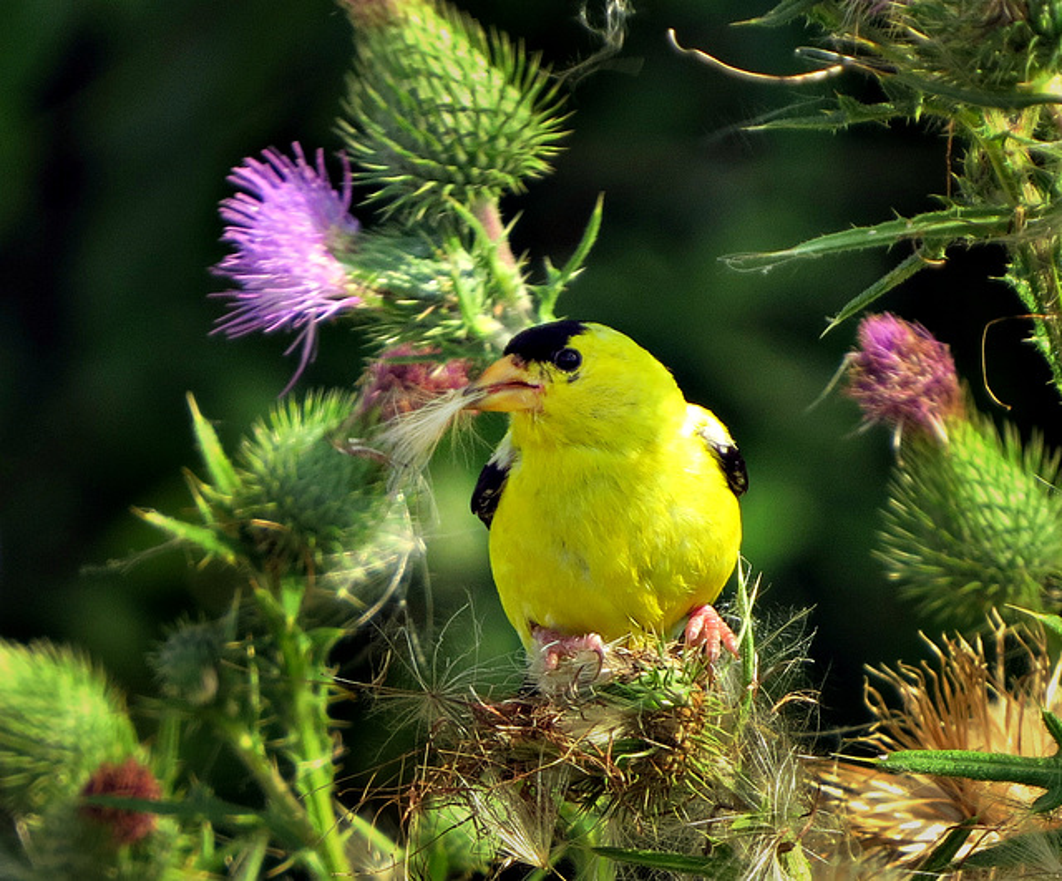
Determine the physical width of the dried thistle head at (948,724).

Approximately 4.1 centimetres.

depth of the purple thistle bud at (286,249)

Looks like 40.0 centimetres.

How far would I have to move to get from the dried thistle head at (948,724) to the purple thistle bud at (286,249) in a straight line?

It's about 16.1 centimetres.

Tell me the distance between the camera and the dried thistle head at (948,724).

Somewhere near 34.8 centimetres.

